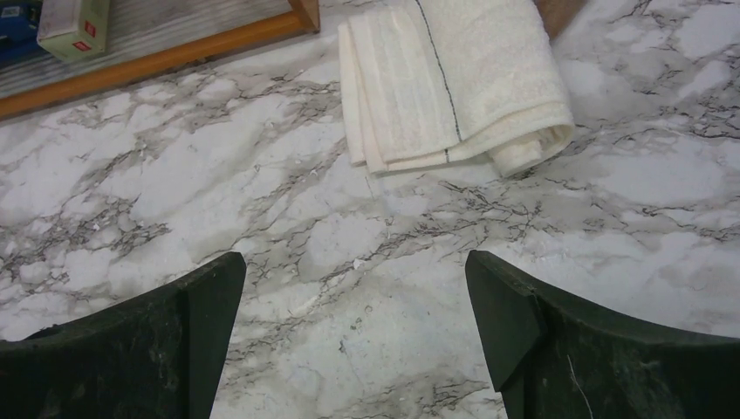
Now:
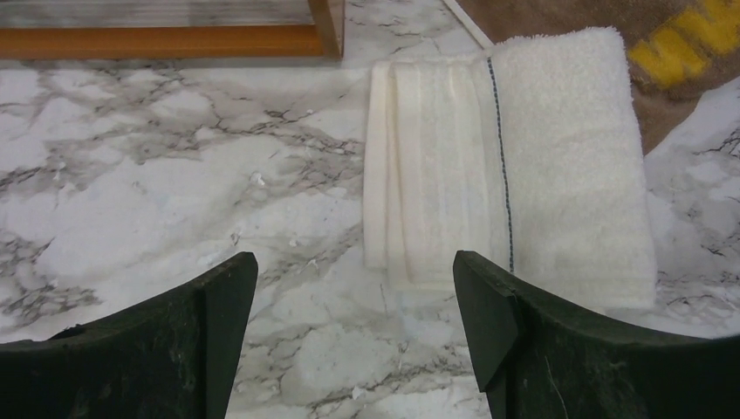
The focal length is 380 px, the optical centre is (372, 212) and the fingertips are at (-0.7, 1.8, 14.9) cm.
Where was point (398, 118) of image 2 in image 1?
[357, 50]
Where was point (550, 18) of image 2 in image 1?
out of view
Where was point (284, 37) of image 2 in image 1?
[274, 22]
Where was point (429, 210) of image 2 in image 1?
[390, 107]
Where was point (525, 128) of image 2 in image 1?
[444, 25]
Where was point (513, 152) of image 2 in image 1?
[441, 46]
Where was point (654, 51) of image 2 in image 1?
out of view
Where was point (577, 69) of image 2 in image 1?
out of view
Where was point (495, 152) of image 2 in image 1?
[431, 54]
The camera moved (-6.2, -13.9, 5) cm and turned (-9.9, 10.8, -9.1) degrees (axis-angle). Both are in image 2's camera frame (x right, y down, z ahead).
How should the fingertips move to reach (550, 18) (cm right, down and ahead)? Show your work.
Same point in image 1: out of view, so can't triangulate
Depth: about 25.2 cm
Right of the camera: about 11.9 cm
Down from the camera: about -13.0 cm
Offset = (right, down, depth) - fingertips = (11.9, -13.0, 25.2) - (-0.7, 1.8, 14.9) = (12.6, -14.8, 10.3) cm
Between the fingers? no
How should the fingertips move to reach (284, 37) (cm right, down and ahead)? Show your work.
Same point in image 1: (274, 22)
Lens distortion: small
Without the rotation = (274, 22) rotated by (9.9, -10.8, 9.1) degrees = (220, -109)
Parallax in y = -109 - 37 = -146 px
Pixels from centre = -109 - 212 = -321 px
Depth = (focal length * move down - pixels from centre * move ahead) / parallax = (380 * (-13.9) - (-321) * 5) / (-146) = (-5282 - (-1605)) / (-146) = -3677 / (-146) = 25.2 cm
Right of the camera = (x - centre x) * depth / focal length = (284 - 372) * 25.2 / 380 = -5.8 cm
Down from the camera = (y - centre y) * depth / focal length = (37 - 212) * 25.2 / 380 = -11.6 cm
Offset = (right, down, depth) - fingertips = (-5.8, -11.6, 25.2) - (-0.7, 1.8, 14.9) = (-5.1, -13.4, 10.3) cm
Between the fingers? no
